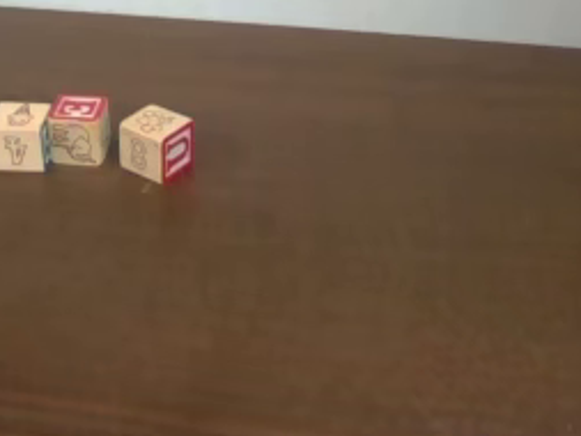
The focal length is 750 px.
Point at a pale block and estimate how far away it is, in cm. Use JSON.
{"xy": [17, 131], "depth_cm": 41.3}
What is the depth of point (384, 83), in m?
0.549
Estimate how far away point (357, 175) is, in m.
0.444
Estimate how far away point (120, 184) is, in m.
0.423
